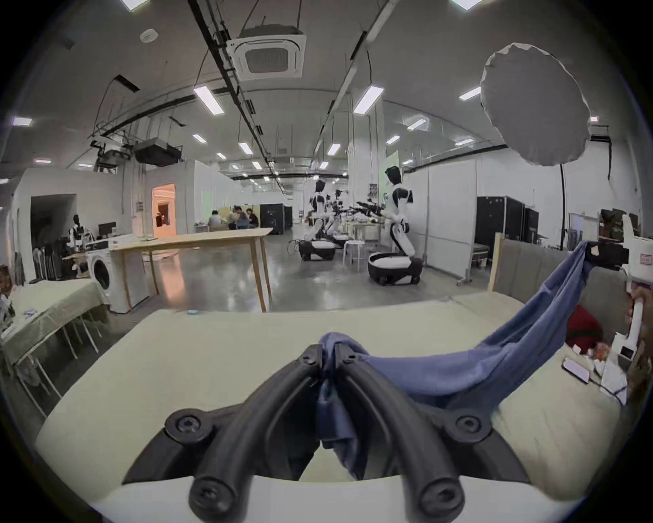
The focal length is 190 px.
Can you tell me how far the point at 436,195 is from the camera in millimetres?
2752

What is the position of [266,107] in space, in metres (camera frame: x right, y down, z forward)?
(-2.188, -5.646, 5.363)

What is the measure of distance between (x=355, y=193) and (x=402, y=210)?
367.8 centimetres

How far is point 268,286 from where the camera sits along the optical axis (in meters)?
2.190

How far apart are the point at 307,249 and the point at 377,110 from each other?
5197 millimetres

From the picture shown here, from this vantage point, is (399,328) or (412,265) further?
(412,265)

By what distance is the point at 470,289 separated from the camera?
213.2cm

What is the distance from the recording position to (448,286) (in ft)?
7.440

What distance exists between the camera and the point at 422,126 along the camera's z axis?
597.3 centimetres

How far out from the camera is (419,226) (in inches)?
130.14

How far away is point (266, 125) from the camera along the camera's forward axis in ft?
21.730

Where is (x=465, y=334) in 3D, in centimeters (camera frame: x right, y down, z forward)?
(53.9, 27.9, 59.0)

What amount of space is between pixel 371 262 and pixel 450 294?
1.111 metres

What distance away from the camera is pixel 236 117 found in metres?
5.393

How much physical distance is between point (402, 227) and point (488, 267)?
261.8cm

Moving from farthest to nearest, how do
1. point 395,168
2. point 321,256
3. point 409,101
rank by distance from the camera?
point 409,101, point 321,256, point 395,168

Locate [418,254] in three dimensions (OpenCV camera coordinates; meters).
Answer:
(1.731, -0.150, 3.376)

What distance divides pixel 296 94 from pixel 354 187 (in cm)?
379.4

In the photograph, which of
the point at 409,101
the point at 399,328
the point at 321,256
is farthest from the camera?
the point at 409,101

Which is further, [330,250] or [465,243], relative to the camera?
[330,250]

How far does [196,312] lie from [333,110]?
20.467 ft

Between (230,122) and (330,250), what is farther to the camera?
(230,122)

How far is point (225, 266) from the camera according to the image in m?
3.600
